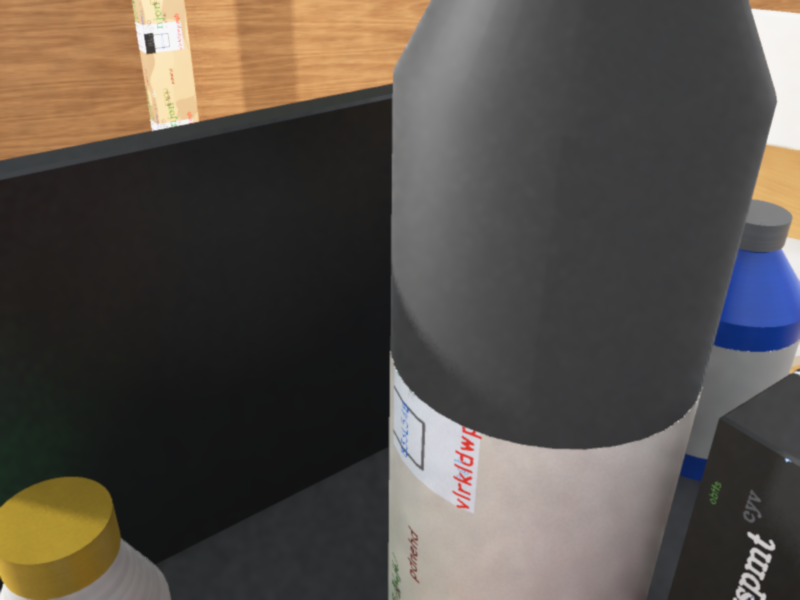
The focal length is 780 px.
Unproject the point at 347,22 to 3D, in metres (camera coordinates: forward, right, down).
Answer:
(2.796, -0.189, -0.996)

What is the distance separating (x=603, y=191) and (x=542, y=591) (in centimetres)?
11.8

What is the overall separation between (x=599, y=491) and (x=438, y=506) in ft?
0.145

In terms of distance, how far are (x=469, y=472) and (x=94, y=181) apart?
126mm

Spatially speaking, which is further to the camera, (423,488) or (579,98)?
(423,488)

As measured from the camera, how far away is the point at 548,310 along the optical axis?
0.168 meters

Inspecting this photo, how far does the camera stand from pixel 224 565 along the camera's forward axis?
348mm

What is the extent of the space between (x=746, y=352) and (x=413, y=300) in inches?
8.93

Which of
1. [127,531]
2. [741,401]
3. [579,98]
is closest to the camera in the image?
[579,98]

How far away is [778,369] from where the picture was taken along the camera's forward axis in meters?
0.365

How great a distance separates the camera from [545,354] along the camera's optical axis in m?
0.174

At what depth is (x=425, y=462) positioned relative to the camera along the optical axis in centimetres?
21.1

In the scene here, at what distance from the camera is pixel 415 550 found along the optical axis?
0.759ft

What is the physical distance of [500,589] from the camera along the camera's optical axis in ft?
0.707

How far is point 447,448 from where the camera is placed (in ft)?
0.659

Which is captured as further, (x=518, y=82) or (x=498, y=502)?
(x=498, y=502)

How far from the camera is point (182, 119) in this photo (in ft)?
7.597

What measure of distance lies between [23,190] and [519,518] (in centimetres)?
15.2

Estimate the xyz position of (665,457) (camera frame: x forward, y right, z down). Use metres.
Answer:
(0.201, 0.069, 0.041)

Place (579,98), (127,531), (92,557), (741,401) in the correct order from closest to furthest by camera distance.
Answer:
1. (579,98)
2. (92,557)
3. (127,531)
4. (741,401)

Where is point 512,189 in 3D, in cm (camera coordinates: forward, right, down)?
(15.7, 2.3, -2.2)

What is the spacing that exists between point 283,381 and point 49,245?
12.6cm
